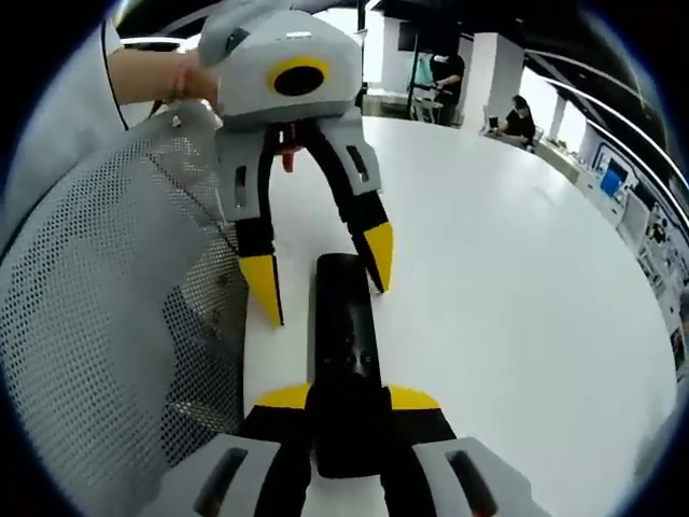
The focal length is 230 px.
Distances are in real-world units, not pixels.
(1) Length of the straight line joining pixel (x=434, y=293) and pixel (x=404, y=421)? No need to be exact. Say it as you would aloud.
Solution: one hundred seventeen millimetres
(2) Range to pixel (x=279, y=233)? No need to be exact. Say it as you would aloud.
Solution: two hundred ten millimetres
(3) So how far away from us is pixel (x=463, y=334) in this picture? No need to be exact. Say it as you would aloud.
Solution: one hundred forty-six millimetres
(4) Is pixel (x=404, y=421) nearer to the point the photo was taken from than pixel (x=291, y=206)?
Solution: yes
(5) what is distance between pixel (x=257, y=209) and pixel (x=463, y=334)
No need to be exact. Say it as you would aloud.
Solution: one hundred sixty millimetres
